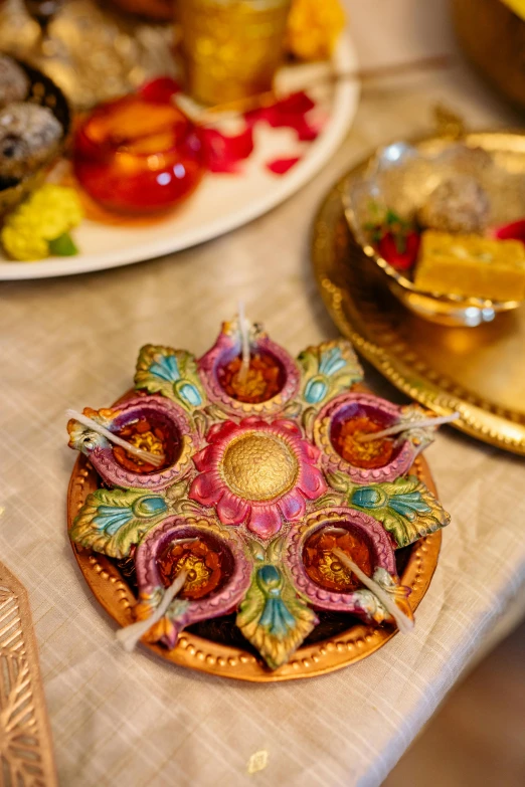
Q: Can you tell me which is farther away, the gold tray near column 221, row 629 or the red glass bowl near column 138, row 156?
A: the red glass bowl
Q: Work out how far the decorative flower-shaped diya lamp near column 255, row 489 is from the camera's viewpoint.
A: 45.7cm
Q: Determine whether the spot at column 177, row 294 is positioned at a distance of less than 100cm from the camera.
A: yes
